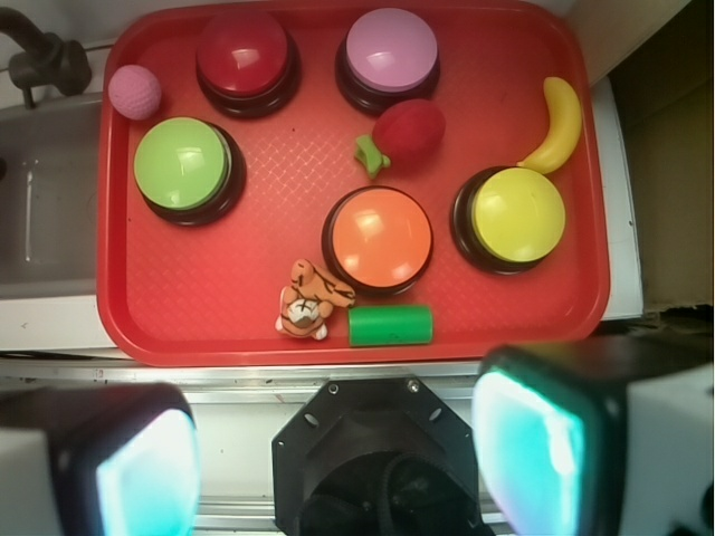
point (229, 370) camera range	29.2 centimetres
nearer to lens (point (640, 19) / point (537, 112))	point (640, 19)
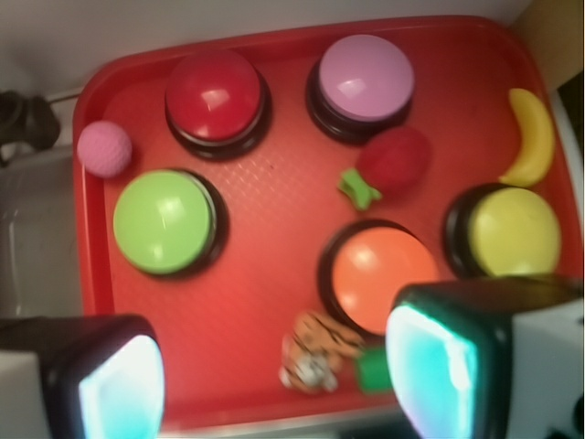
the red ball at (396, 159) camera range	21.4 centimetres
